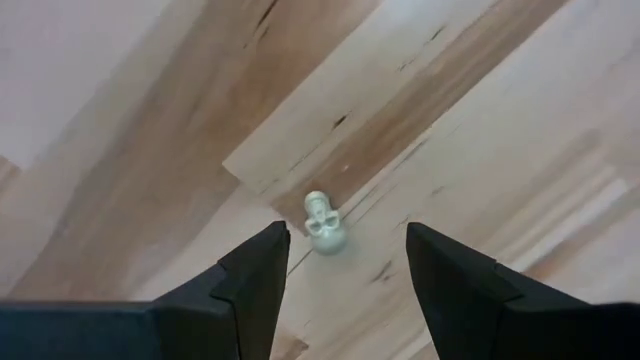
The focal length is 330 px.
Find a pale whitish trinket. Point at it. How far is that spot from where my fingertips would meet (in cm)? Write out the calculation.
Where the fingertips would meet: at (352, 239), depth: about 11.0 cm
Pale whitish trinket: at (323, 224), depth: about 12.4 cm
Forward = object depth - fingertip depth = 12.4 - 11.0 = 1.4 cm
Right of the fingertips: about -1.0 cm
Down from the fingertips: about -0.3 cm
Distance = sqrt(forward^2 + right^2 + down^2) = sqrt(1.4^2 + (-1.0)^2 + (-0.3)^2) = 1.7 cm
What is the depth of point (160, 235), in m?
0.118
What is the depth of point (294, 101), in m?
0.108
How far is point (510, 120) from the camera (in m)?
0.121
